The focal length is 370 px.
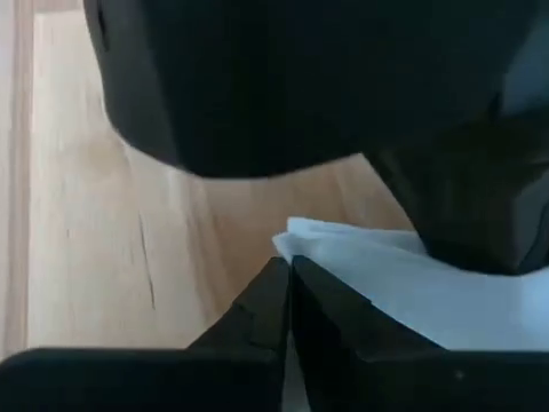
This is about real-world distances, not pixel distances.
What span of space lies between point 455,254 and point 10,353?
121 millimetres

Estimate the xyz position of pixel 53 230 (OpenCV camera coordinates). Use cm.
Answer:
(-6.9, 0.8, 11.1)

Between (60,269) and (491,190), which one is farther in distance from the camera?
(60,269)

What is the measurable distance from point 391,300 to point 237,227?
5.1cm

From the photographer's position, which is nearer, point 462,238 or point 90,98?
point 462,238

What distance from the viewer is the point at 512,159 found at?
0.065m

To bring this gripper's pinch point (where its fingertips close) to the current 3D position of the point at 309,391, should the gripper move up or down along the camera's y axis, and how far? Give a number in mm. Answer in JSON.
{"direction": "down", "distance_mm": 23}

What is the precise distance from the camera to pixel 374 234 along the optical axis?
121 millimetres

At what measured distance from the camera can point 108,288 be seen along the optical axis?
0.348ft

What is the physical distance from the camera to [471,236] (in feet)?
0.286

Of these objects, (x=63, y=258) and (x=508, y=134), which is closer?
(x=508, y=134)

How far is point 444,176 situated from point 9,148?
13.3 centimetres

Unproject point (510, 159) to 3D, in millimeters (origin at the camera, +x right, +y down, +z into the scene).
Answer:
(40, -8, 65)

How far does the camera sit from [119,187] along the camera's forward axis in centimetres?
12.0

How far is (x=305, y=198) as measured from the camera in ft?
0.416

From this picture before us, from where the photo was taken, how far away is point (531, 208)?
0.249ft

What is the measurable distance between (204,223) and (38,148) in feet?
0.210

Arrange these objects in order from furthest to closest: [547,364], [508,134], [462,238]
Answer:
[462,238], [508,134], [547,364]

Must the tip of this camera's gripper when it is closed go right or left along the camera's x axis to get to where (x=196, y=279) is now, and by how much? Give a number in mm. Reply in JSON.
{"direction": "left", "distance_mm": 28}

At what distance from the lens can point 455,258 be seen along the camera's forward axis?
97mm

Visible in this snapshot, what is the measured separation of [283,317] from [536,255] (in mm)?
61

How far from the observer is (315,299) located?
7.8 cm

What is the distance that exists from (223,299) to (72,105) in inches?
3.53

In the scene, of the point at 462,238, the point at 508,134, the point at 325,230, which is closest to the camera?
the point at 508,134

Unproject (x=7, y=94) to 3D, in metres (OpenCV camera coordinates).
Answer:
(-0.098, -0.041, 0.129)

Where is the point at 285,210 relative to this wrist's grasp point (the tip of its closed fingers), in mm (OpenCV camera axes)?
(0, -18, 14)

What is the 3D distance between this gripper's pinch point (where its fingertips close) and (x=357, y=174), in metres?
0.046
